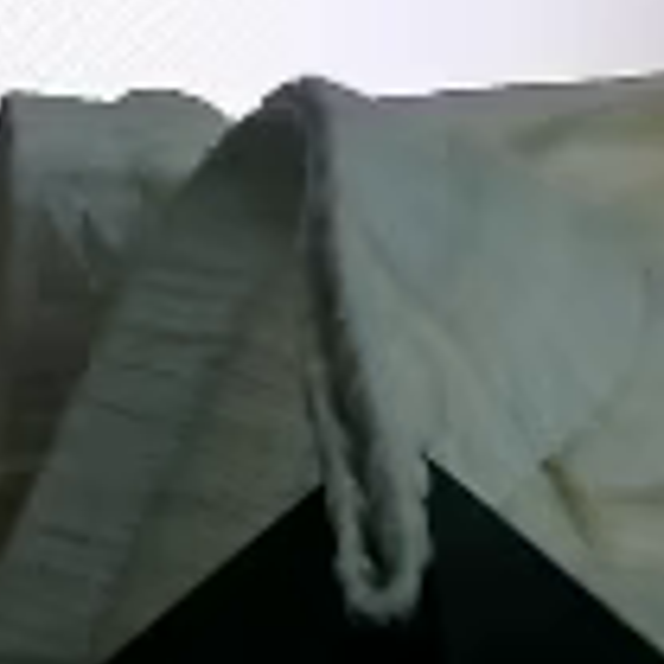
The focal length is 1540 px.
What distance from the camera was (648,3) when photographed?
280mm

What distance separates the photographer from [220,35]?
272 millimetres

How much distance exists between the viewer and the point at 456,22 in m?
0.277

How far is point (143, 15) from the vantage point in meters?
0.271

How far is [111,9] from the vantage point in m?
0.270
